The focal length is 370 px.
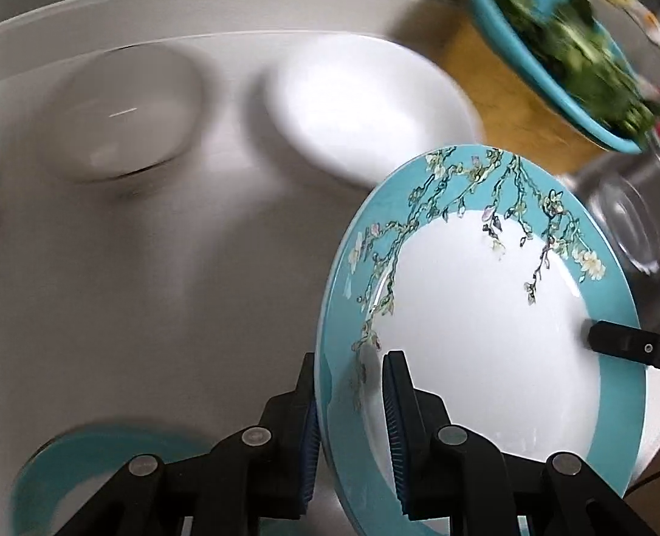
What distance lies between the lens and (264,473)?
0.231ft

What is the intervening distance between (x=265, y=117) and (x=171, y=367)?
0.213m

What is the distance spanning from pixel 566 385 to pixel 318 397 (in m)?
0.153

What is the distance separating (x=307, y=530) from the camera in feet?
0.719

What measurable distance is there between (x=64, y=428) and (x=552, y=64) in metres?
0.519

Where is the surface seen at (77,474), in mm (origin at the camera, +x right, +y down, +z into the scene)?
(-173, 136, 182)

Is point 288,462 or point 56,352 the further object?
point 56,352

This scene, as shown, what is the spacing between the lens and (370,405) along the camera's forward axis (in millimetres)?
131

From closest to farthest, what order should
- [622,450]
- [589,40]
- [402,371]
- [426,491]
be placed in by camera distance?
[426,491] < [402,371] < [622,450] < [589,40]

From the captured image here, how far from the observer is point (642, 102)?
0.953 ft

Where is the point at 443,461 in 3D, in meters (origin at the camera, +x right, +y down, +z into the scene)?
(0.024, 0.042, 0.071)

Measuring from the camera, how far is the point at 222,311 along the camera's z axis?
9.89 inches

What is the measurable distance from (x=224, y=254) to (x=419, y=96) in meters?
0.227

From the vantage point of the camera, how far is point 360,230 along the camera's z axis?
0.131 meters

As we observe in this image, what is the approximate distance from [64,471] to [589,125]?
53.0 centimetres

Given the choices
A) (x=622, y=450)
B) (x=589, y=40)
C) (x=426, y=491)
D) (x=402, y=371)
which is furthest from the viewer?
(x=589, y=40)

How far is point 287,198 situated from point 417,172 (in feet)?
0.506

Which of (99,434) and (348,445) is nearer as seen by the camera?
(348,445)

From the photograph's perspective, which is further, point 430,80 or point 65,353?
point 430,80

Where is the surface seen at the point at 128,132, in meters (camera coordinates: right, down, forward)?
(-0.150, -0.100, 0.237)

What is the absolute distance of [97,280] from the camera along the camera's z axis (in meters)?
0.231

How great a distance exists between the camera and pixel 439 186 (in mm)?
164

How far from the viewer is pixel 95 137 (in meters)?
0.229
